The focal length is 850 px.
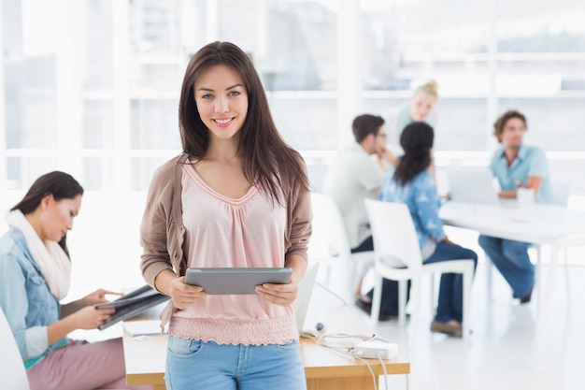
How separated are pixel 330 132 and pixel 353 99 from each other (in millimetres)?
406

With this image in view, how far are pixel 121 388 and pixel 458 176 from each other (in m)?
3.43

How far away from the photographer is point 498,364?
15.0ft

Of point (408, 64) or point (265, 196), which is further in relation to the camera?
point (408, 64)

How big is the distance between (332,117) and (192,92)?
587 centimetres

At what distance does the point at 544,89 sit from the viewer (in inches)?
293

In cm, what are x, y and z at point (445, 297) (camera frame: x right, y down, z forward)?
(93, 63, 521)

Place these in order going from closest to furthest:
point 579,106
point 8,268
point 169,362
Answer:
point 169,362 < point 8,268 < point 579,106

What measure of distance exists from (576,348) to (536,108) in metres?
3.11

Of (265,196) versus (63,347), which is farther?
(63,347)

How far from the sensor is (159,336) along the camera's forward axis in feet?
8.87

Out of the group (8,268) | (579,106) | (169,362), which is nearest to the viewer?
(169,362)

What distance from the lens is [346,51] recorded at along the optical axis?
7637mm

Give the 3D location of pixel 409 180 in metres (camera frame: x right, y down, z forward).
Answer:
(0.67, -0.09, 4.86)

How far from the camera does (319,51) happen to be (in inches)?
306

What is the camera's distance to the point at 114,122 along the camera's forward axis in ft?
26.5

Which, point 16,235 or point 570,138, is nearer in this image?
point 16,235

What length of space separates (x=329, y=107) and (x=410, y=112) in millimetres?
1123

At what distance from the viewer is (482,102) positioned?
7.54m

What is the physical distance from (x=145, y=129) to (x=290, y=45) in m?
1.59

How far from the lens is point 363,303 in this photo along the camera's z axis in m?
5.61

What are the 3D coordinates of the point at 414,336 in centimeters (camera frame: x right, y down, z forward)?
(68, 79, 477)

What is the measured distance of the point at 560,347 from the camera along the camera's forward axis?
191 inches
